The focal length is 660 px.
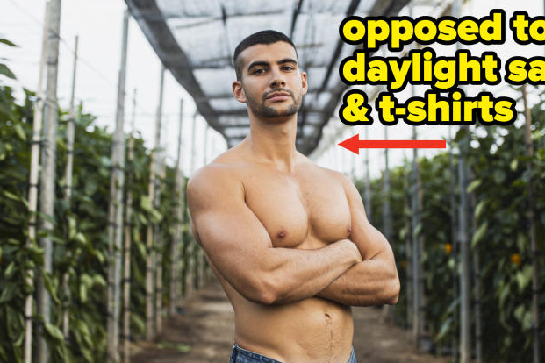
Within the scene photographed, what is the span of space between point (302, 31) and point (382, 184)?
5104 mm

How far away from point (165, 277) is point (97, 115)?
461 cm

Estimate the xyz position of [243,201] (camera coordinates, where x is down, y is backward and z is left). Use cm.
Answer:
(5, -171, 8)

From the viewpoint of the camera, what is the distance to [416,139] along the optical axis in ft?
24.2

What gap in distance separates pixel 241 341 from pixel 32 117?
109 inches

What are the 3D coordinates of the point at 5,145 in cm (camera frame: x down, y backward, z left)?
(-18, -320, 131)

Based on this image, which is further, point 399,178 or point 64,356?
point 399,178

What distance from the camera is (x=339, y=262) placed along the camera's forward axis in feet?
5.62

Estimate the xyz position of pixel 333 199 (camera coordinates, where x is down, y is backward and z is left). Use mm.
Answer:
(51, -1851, -172)

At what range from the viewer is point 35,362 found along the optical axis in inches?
146

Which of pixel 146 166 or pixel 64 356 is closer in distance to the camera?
pixel 64 356

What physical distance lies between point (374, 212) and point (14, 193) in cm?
860

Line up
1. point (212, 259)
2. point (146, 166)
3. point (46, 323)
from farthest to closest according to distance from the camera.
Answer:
1. point (146, 166)
2. point (46, 323)
3. point (212, 259)

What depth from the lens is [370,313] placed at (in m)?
11.0

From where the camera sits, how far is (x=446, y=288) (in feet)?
24.1

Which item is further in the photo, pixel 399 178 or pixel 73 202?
pixel 399 178

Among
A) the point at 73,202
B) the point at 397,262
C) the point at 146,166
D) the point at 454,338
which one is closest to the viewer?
the point at 73,202

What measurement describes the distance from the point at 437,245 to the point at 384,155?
6.38 ft

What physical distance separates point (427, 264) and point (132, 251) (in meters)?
3.76

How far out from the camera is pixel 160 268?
329 inches

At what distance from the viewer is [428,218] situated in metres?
7.53

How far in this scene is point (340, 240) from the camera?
1.79 meters

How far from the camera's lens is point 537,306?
13.5 ft
